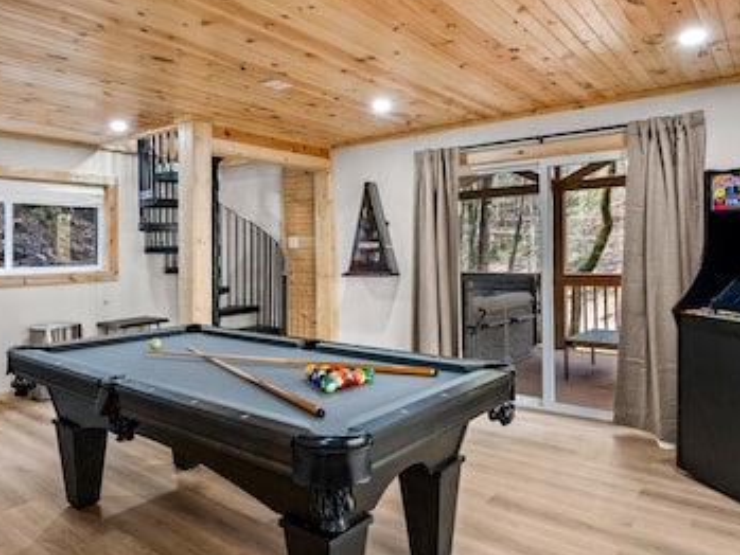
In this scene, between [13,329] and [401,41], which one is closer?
[401,41]

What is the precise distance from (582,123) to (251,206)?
3884mm

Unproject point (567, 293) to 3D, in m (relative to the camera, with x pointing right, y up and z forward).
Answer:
(1.92, -0.15, 6.02)

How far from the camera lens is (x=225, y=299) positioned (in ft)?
22.3

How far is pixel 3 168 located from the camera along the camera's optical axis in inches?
189

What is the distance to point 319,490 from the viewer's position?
1.66 m

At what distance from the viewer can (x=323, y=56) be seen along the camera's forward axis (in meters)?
3.29

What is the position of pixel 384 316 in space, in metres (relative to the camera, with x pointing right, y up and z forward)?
(0.11, -0.37, 5.65)

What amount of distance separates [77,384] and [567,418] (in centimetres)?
373

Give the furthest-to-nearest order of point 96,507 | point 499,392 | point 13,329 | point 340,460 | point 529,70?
point 13,329 > point 529,70 > point 96,507 > point 499,392 > point 340,460

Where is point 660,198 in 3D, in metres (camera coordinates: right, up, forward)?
(1.96, 0.55, 4.20)

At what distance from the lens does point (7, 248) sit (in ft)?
16.4

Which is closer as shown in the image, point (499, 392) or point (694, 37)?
point (499, 392)

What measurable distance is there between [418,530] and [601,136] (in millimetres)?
3409

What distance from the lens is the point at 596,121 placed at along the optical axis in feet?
15.0

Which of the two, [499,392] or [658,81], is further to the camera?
[658,81]

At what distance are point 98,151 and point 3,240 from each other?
1.27 m

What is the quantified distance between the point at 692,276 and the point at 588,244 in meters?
1.40

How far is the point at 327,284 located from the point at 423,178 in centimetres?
150

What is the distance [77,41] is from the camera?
285cm

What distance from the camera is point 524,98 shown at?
4.46 m

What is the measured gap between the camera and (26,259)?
517 cm

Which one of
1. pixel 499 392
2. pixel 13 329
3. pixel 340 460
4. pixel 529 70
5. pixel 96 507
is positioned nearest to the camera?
pixel 340 460
